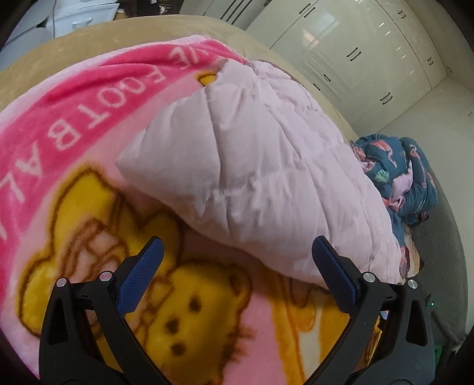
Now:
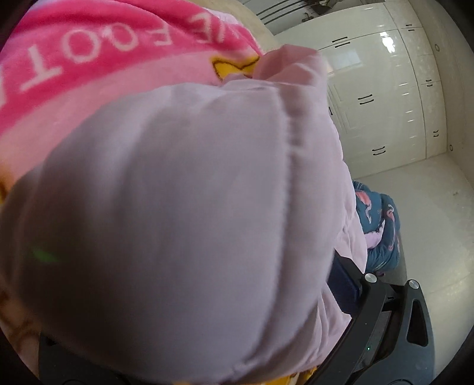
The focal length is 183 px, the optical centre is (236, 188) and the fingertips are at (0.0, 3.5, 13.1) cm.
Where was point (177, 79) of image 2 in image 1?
[178, 99]
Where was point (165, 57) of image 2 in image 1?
[165, 87]
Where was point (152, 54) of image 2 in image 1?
[156, 89]
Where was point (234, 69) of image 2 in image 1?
[214, 77]
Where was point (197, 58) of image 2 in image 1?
[186, 80]
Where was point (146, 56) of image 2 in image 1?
[154, 91]
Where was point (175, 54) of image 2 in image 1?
[171, 83]
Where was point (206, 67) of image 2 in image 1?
[194, 83]
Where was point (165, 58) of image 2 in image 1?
[165, 88]
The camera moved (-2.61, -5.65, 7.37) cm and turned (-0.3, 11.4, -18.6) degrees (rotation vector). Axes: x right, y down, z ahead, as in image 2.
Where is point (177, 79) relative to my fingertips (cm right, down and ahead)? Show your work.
Same point in image 1: (178, 99)
Lens distortion: too large to triangulate
Depth ≈ 14.4 cm
Right of the camera ≈ -5.6 cm
Down from the camera ≈ -10.3 cm
From the fingertips = (right, down, depth) - fingertips = (-5.6, -10.3, 14.4) - (0.0, 3.5, 13.1) = (-5.6, -13.8, 1.3) cm
Between the fingers? no
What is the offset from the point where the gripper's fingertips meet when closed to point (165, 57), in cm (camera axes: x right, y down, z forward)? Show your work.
Same point in image 1: (165, 87)
Lens distortion: too large to triangulate
Depth ≈ 13.5 cm
Right of the camera ≈ -7.0 cm
Down from the camera ≈ -12.9 cm
From the fingertips = (right, down, depth) - fingertips = (-7.0, -12.9, 13.5) - (0.0, 3.5, 13.1) = (-7.0, -16.4, 0.4) cm
Between the fingers? no
